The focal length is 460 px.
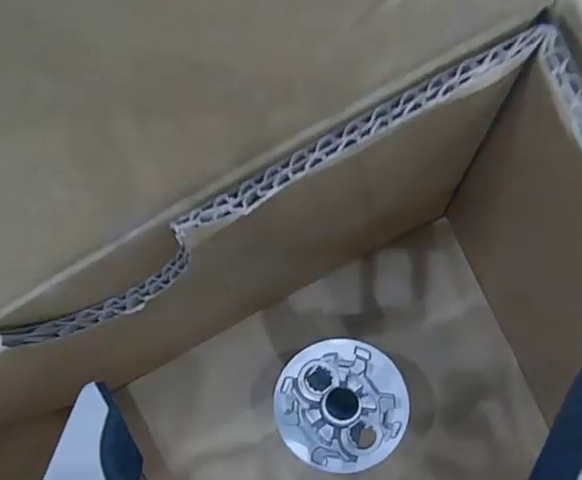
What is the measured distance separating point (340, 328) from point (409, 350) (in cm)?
4.0

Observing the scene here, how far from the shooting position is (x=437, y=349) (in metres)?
0.238

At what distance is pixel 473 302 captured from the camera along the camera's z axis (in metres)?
0.239

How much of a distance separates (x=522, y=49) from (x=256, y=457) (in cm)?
23.2

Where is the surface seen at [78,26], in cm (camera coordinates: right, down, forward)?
(-3.0, -3.0, 7.7)

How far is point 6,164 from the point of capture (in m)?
0.090

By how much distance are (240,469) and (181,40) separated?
23.3 centimetres

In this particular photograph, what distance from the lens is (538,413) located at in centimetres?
22.3

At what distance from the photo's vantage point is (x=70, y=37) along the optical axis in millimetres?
78

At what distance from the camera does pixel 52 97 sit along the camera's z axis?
0.084 meters

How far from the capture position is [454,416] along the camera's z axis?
0.230 metres

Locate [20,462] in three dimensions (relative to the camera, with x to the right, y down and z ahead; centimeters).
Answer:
(-11.8, 9.6, 20.0)

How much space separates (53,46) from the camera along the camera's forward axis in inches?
3.07

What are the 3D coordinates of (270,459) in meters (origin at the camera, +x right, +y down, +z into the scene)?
(-0.014, 0.125, 0.247)

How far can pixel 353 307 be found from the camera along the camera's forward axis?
0.250 metres
